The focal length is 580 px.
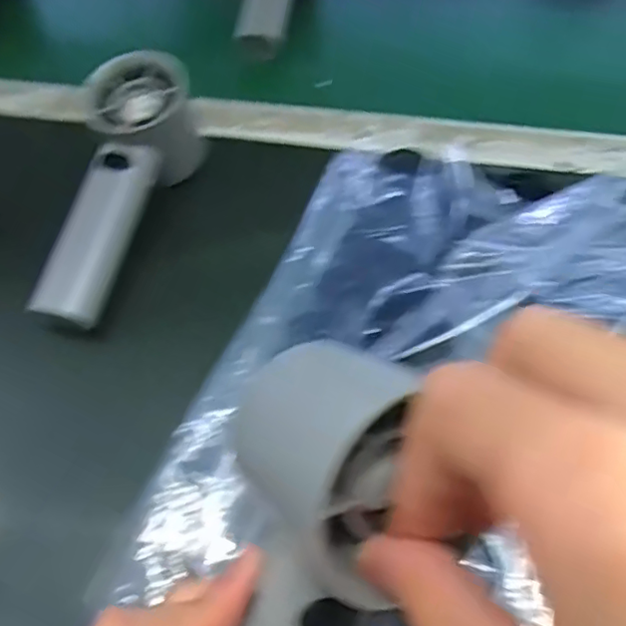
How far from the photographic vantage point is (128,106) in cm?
33.5

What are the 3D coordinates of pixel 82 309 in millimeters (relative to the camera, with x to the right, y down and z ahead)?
(-117, -2, 297)

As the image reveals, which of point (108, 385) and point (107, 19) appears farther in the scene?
point (107, 19)

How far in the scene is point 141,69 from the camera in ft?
1.120

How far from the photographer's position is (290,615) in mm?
149

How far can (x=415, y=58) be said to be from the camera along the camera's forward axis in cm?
61.4

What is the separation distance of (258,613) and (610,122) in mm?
674

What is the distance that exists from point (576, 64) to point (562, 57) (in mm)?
17

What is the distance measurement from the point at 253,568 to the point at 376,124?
0.315 metres

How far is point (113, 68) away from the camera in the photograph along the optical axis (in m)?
0.332

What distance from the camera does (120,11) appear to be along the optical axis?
1.325 meters

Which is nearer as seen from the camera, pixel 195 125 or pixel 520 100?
pixel 195 125

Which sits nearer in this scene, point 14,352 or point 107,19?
point 14,352

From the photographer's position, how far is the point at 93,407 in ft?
1.908

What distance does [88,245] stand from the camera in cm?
30.7

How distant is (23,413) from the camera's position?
52.0 centimetres

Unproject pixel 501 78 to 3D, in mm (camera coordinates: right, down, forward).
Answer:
(209, -260, 647)

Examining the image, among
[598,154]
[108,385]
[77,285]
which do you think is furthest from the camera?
[108,385]

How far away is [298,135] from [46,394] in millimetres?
336

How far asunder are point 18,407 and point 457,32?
563 mm

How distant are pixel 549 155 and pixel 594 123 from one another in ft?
1.189

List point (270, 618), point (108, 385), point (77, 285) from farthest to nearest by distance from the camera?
1. point (108, 385)
2. point (77, 285)
3. point (270, 618)

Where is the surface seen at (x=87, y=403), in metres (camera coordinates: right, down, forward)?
(-0.222, 0.089, 0.574)
